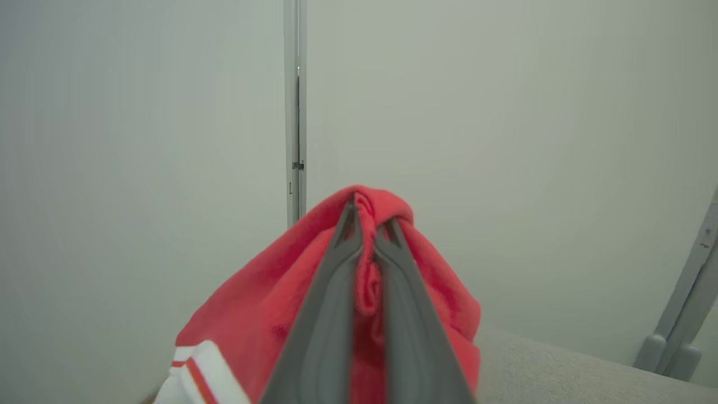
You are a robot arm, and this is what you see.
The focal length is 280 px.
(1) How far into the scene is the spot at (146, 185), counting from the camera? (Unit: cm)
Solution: That's 44.1 centimetres.
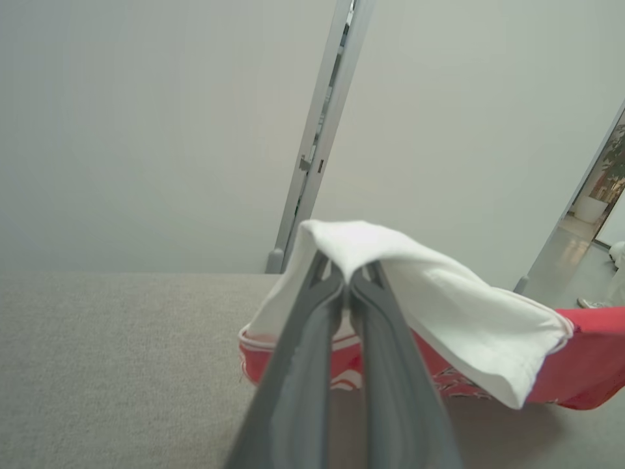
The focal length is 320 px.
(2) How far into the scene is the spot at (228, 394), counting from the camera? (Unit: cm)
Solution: That's 30.3 centimetres.
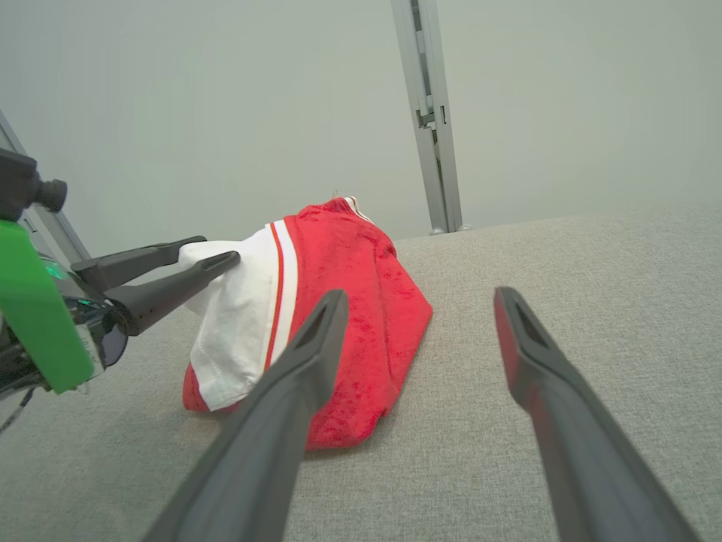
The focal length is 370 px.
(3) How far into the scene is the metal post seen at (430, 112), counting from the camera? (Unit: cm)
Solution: That's 74.4 centimetres.
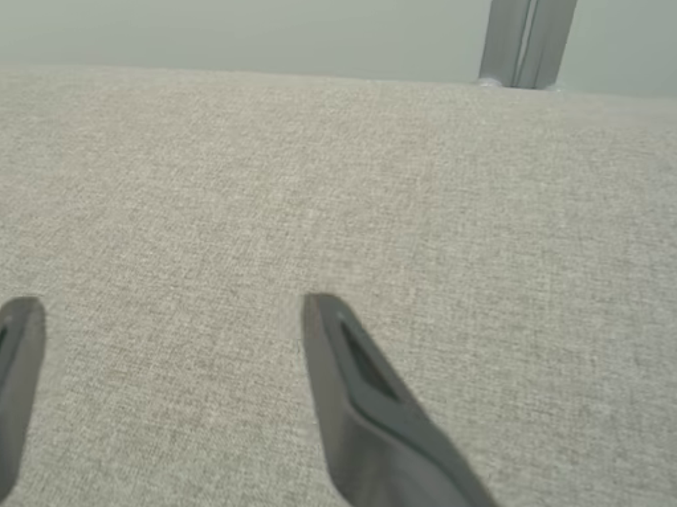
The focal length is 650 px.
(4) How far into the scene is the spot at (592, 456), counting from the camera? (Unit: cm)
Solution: That's 19.4 centimetres.
